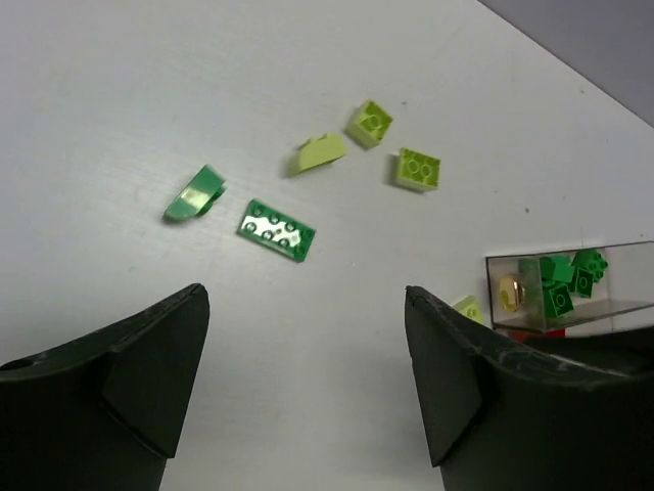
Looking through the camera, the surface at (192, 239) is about 326 mm away.
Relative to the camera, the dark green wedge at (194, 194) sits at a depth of 300 mm.
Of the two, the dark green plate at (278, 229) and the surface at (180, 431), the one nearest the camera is the surface at (180, 431).
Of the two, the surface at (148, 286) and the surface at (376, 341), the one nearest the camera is the surface at (148, 286).
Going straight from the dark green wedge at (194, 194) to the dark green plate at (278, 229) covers 81 mm.
